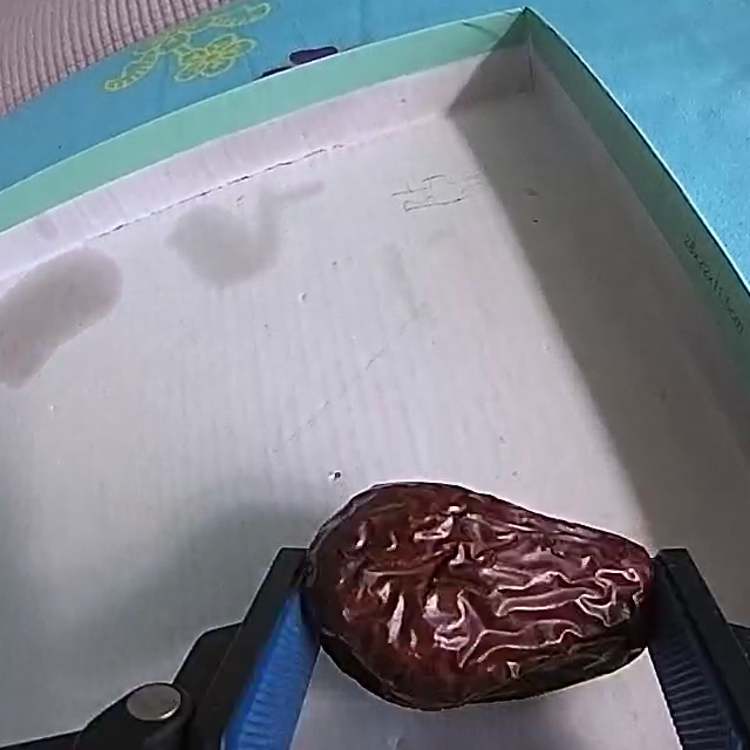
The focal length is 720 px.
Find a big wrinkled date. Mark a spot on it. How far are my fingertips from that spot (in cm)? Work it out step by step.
Where the fingertips would meet: pixel (482, 578), depth ≈ 12.9 cm
Big wrinkled date: pixel (437, 592), depth ≈ 9.9 cm
Forward = object depth − fingertip depth = 9.9 − 12.9 = -3.0 cm
Right of the fingertips ≈ -0.7 cm
Down from the fingertips ≈ -0.6 cm
Total distance = √(forward² + right² + down²) = √((-3.0)² + (-0.7)² + (-0.6)²) = 3.1 cm
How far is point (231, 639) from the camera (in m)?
0.091
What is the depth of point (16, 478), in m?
0.166
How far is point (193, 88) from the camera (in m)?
0.255
